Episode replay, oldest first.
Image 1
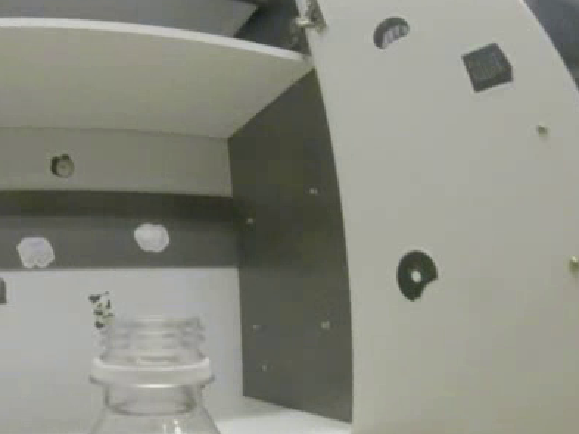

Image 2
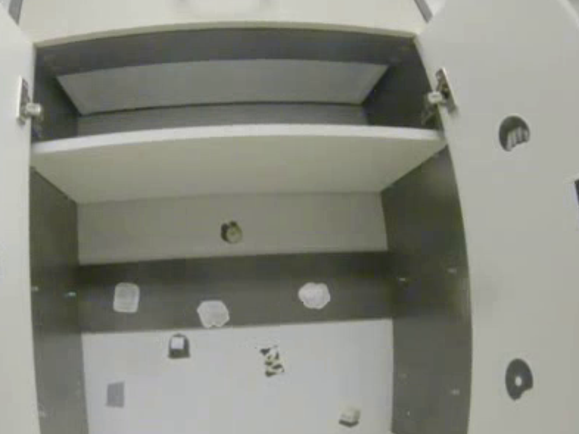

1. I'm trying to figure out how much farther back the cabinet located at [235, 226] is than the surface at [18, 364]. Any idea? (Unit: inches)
14.8
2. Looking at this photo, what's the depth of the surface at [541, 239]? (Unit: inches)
14.3
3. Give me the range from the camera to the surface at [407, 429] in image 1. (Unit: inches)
13.4
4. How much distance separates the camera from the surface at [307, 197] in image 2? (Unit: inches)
29.6
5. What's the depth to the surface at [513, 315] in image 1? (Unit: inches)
11.1
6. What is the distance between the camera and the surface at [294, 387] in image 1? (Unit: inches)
20.1
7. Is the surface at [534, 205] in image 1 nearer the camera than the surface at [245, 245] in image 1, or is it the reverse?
surface at [534, 205] in image 1
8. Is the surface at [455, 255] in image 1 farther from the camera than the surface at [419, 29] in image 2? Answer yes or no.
No
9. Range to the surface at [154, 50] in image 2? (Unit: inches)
21.3
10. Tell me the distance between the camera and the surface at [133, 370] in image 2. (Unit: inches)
24.7
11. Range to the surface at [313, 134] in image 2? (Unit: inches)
20.2
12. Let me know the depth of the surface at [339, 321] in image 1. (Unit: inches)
17.8
